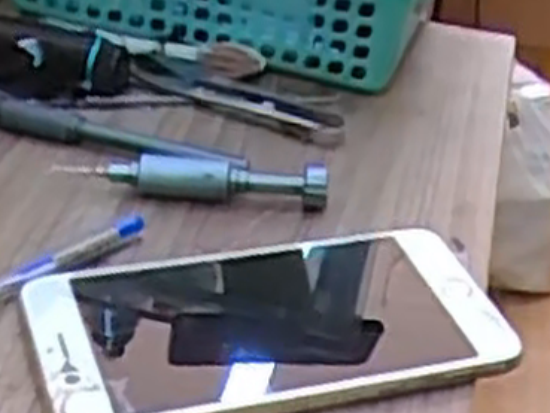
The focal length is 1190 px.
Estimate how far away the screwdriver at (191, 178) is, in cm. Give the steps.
Edges: (52, 169), (329, 187)
Physical size across the view ~ 10.9 cm
Apparent size = sqrt((329 - 52)**2 + (187 - 169)**2) = 278 px
Depth = focal length * physical size / apparent size = 1190 * 10.9 / 278 = 46.7 cm
